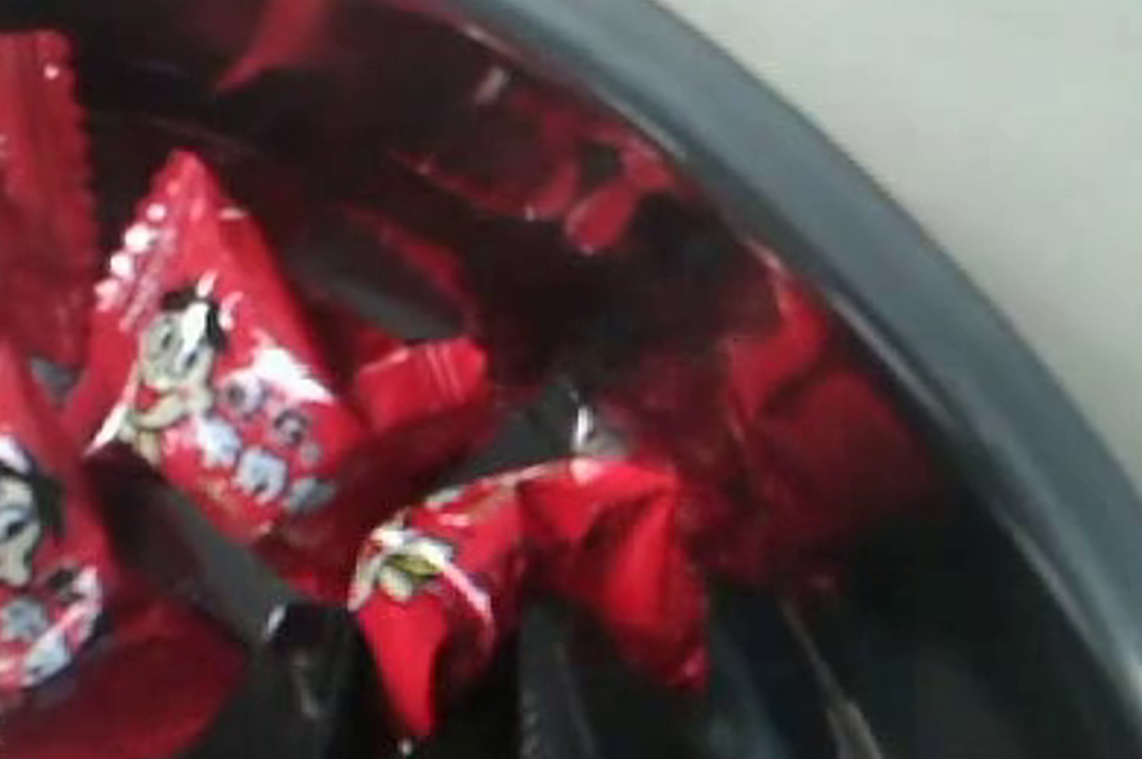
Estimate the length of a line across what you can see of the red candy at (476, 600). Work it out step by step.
Physical size ≈ 2.6 cm
Opposite edges: (360, 622), (690, 561)
Apparent size = √((690 − 360)² + (622 − 561)²) = 336 px
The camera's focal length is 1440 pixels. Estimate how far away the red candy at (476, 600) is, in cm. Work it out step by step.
Depth = focal length × physical size ÷ apparent size = 1440 × 2.6 ÷ 336 = 11.1 cm
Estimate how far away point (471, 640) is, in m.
0.108
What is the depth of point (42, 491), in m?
0.120
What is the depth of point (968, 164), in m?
0.136
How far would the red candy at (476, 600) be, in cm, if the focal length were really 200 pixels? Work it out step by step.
Depth = focal length × physical size ÷ apparent size = 200 × 2.6 ÷ 336 = 1.5 cm
